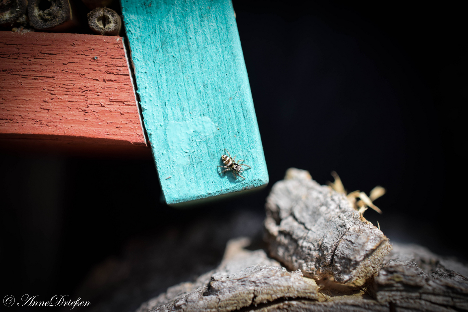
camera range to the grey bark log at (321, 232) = 6 cm
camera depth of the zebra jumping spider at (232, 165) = 6 cm
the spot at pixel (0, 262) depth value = 8 cm
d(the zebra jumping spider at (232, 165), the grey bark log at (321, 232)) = 3 cm
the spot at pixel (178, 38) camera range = 6 cm
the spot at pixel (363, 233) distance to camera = 5 cm
